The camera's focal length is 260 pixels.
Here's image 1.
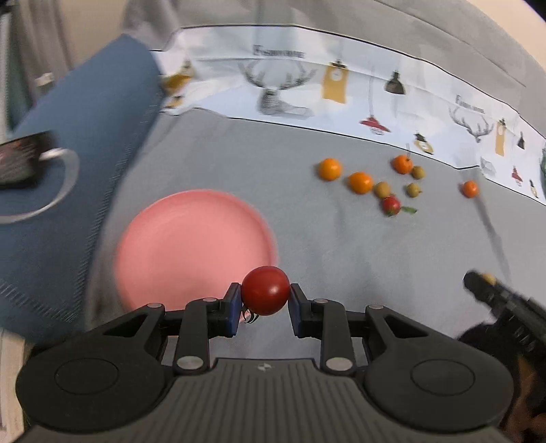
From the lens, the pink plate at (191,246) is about 324 mm away.
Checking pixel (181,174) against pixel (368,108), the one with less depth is pixel (181,174).
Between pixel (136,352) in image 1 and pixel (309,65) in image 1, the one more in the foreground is pixel (136,352) in image 1.
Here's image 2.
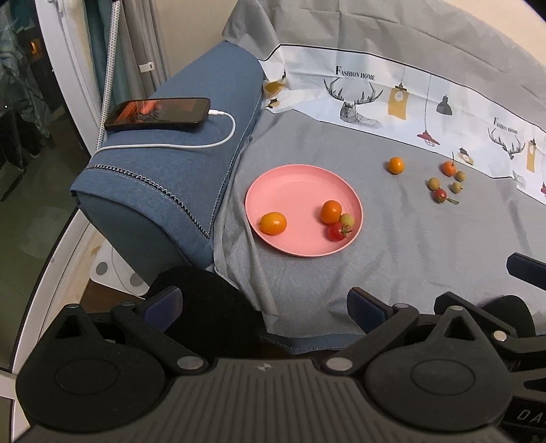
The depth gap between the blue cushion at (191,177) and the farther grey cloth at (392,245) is 89 mm.
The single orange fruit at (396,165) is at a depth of 507 mm.
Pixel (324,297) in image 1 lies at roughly 313 mm from the camera.
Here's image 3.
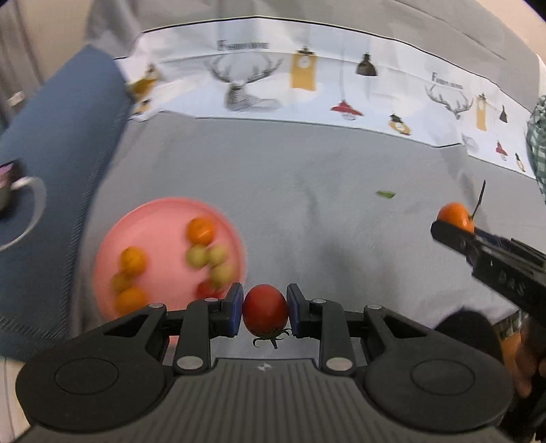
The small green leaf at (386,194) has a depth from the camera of 415 mm.
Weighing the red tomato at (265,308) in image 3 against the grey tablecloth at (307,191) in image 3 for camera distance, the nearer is the red tomato.
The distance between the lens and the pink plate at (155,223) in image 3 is 337 mm.
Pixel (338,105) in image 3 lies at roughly 533 mm from the camera.
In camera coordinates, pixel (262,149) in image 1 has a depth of 451 mm.
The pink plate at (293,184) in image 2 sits 471 mm from the camera.
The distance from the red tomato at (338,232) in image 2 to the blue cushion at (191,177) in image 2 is 236 mm.
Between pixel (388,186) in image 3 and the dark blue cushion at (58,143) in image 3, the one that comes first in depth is the dark blue cushion at (58,143) in image 3.
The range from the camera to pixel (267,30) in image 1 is 471 mm.
